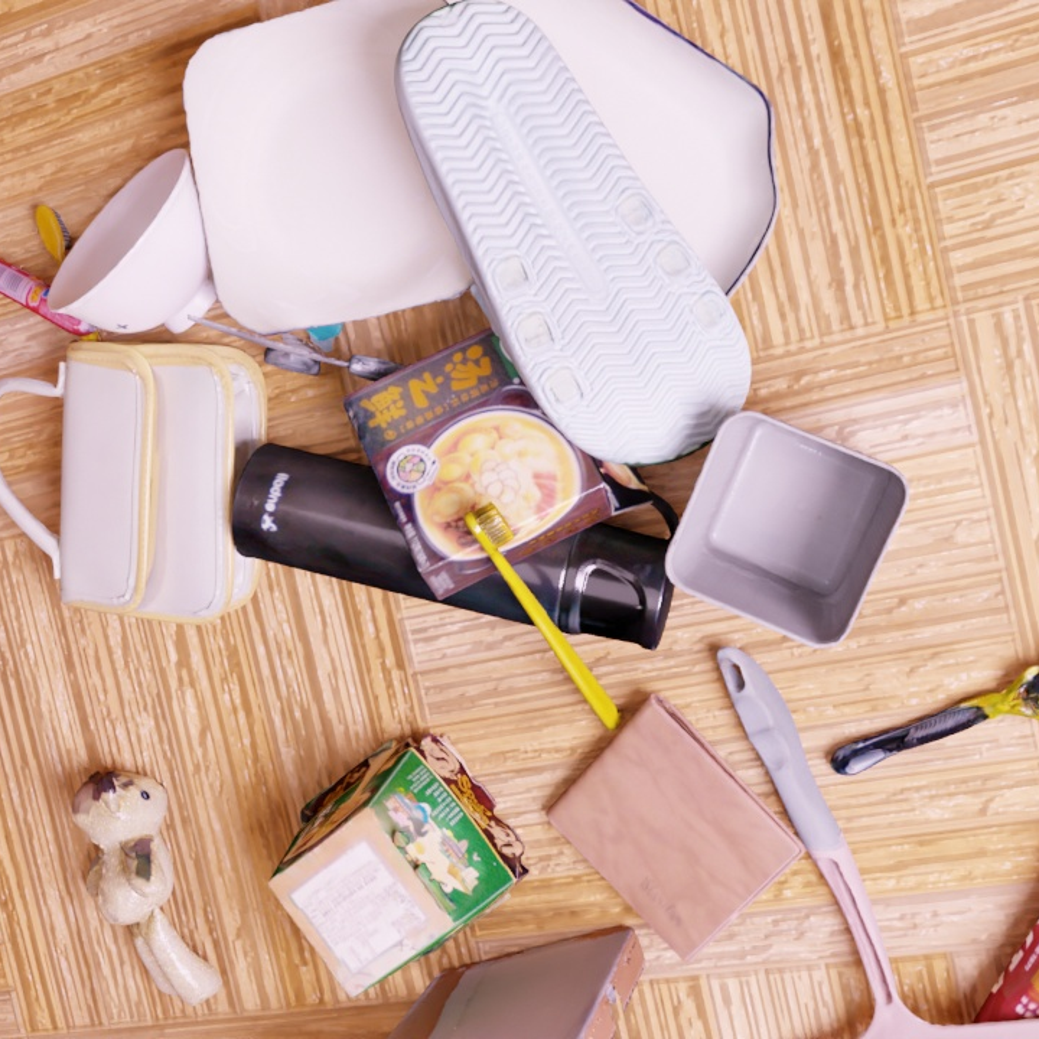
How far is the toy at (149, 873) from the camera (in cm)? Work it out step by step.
Edge pixels: (116, 770), (183, 1002)
Real size across the view ≈ 15.1 cm
Size in pixels = √((183 − 116)² + (1002 − 770)²) = 241 px
Focal length ≈ 1320 px
Depth = focal length × real size ÷ size in pixels = 1320 × 15.1 ÷ 241 = 82.7 cm
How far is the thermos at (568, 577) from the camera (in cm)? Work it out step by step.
Edge pixels: (233, 489), (673, 596)
Real size across the view ≈ 25.2 cm
Size in pixels = √((673 − 233)² + (596 − 489)²) = 453 px
Depth = focal length × real size ÷ size in pixels = 1320 × 25.2 ÷ 453 = 73.4 cm
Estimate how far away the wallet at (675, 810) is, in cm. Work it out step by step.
Edge pixels: (602, 749), (751, 903)
Real size across the view ≈ 11.7 cm
Size in pixels = √((751 − 602)² + (903 − 749)²) = 214 px
Depth = focal length × real size ÷ size in pixels = 1320 × 11.7 ÷ 214 = 72.2 cm
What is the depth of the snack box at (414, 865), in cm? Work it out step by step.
Edge pixels: (299, 928), (487, 792)
Real size across the view ≈ 13.1 cm
Size in pixels = √((487 − 299)² + (928 − 792)²) = 232 px
Depth = focal length × real size ÷ size in pixels = 1320 × 13.1 ÷ 232 = 74.5 cm
